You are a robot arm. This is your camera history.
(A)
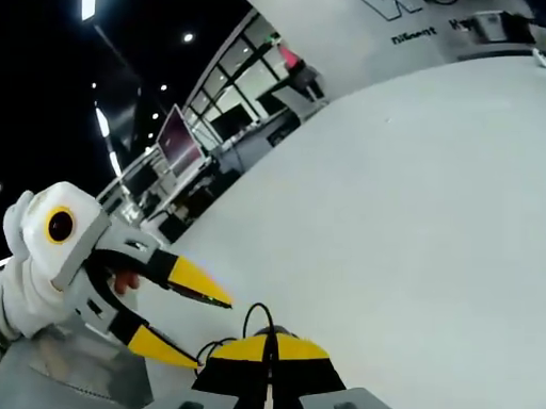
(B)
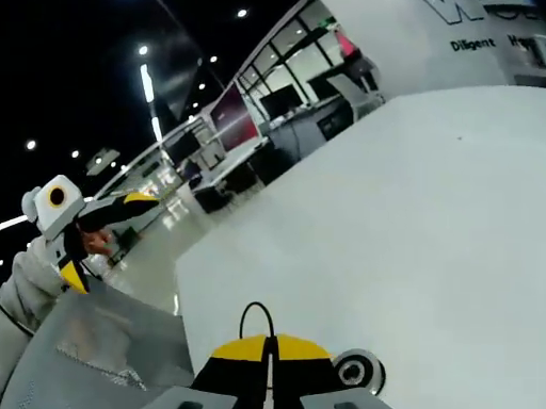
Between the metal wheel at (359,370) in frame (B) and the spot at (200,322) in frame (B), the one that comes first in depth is the metal wheel at (359,370) in frame (B).
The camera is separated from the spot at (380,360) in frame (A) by ten centimetres.
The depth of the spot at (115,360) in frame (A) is twenty-one centimetres.
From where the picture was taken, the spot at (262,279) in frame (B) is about thirty centimetres away.
